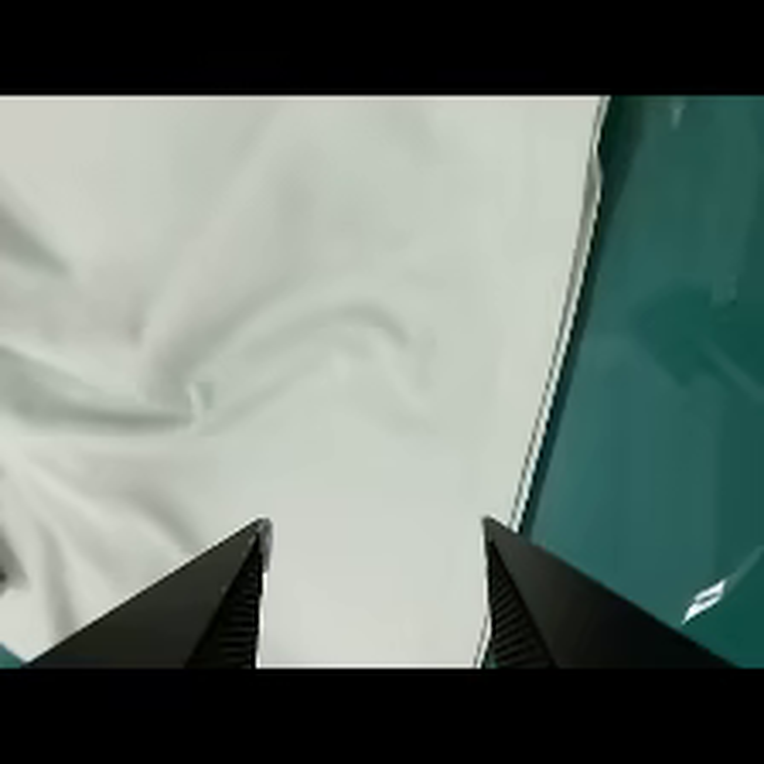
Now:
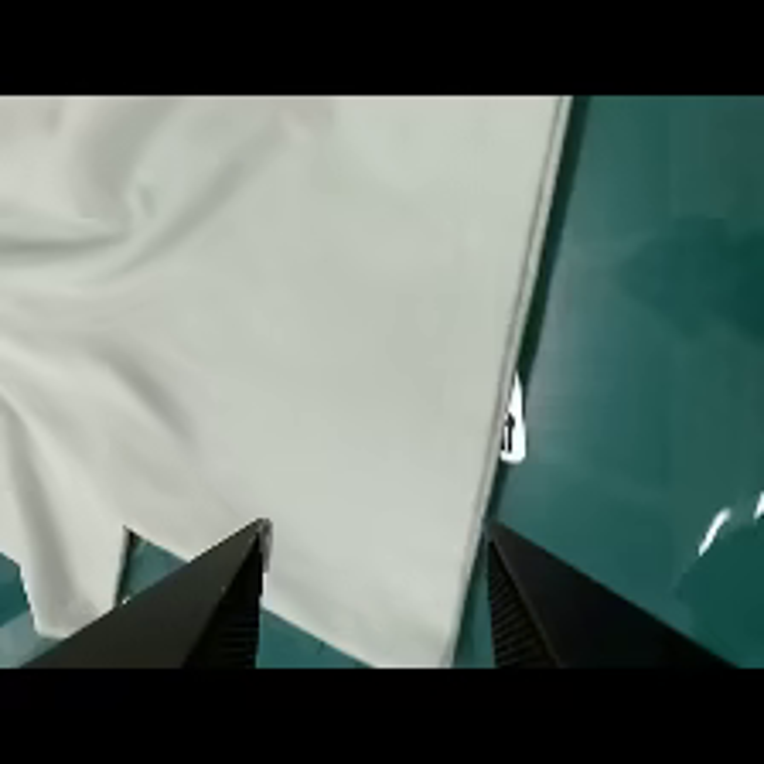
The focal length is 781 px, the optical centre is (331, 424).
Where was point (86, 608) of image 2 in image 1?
hidden
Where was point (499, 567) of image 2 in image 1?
on the gripper
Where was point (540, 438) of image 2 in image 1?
hidden
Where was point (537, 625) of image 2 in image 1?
on the gripper
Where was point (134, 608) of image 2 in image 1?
on the gripper
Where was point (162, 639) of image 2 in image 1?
on the gripper
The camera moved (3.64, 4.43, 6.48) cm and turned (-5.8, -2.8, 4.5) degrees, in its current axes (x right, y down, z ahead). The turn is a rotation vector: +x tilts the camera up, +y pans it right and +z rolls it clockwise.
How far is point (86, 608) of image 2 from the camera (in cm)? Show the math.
Same point in image 1: hidden, so can't triangulate
Depth by eye ~ 45.2 cm
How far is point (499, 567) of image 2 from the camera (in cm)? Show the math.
Same point in image 1: it moves with the camera, so can't triangulate
Depth by eye ~ 14.6 cm
